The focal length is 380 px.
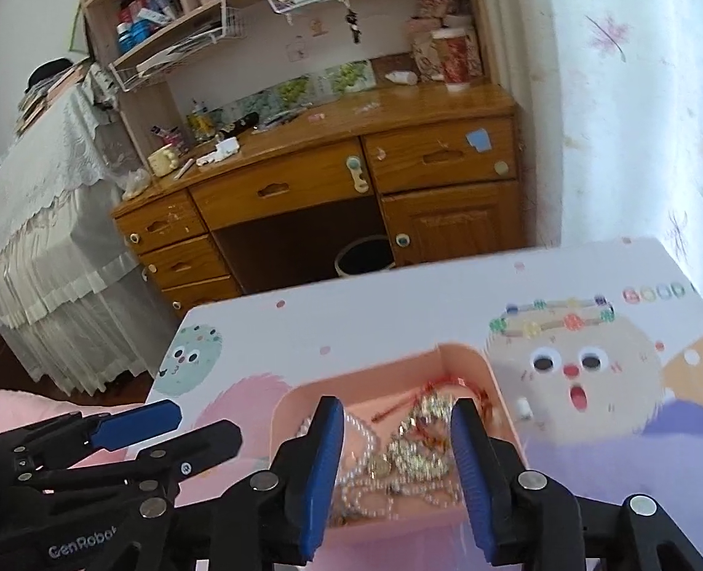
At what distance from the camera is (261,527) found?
6.5 centimetres

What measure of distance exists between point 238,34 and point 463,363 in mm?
1164

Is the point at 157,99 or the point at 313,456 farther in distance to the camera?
the point at 157,99

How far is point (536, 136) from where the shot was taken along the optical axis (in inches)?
24.12

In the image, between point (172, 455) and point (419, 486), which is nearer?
point (172, 455)

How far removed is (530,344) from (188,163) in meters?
1.05

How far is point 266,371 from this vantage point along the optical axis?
0.40m

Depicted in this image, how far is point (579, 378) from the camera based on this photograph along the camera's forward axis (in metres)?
0.27

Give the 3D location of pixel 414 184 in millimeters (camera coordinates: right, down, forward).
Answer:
(141, -235, 848)

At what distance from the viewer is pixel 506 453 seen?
0.284ft

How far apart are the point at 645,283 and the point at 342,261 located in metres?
1.04

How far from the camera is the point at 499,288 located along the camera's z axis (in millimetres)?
385

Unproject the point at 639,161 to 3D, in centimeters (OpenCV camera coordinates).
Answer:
(36.3, -17.3, 36.5)

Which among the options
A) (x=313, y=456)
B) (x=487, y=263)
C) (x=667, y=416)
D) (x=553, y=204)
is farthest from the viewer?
(x=553, y=204)

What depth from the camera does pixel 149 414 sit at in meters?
0.19

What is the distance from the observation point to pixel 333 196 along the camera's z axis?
902 millimetres

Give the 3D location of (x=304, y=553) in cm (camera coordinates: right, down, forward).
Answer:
(-1.2, 5.5, 6.4)

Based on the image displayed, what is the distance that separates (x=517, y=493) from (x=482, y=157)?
817mm

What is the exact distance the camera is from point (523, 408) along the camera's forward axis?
0.894 feet

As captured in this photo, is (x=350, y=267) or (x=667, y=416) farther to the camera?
(x=350, y=267)

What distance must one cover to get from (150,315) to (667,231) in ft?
4.88

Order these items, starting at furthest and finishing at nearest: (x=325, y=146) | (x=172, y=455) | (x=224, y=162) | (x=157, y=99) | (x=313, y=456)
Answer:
1. (x=157, y=99)
2. (x=224, y=162)
3. (x=325, y=146)
4. (x=172, y=455)
5. (x=313, y=456)

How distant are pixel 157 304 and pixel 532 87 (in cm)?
135.5
